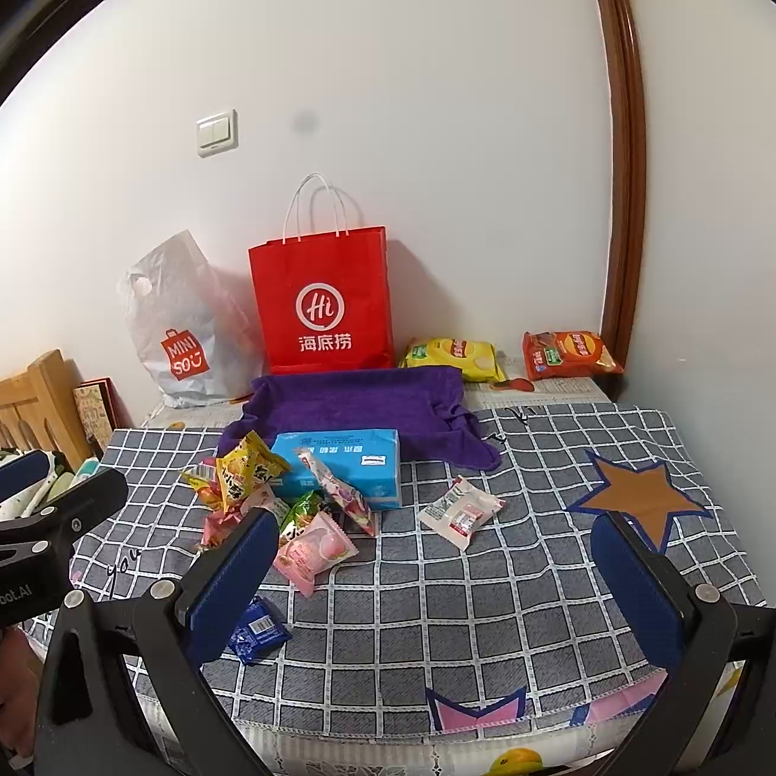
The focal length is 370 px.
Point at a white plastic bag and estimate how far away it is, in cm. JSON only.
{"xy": [200, 348], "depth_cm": 54.9}
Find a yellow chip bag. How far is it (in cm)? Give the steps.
Position in the image: (476, 359)
Edges: (405, 355), (496, 363)
Size in pixels = sqrt((496 - 405)^2 + (363 - 355)^2) = 91 px
True size: about 16.6 cm
Distance from the camera = focal length * true size / size in pixels = 370 * 16.6 / 91 = 67.5 cm
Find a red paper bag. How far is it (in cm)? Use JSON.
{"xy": [323, 302], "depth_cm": 57.7}
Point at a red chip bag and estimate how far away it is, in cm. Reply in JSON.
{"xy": [552, 354], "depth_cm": 68.3}
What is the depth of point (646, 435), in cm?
51.3
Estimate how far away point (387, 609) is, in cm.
28.9
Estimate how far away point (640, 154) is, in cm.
50.8
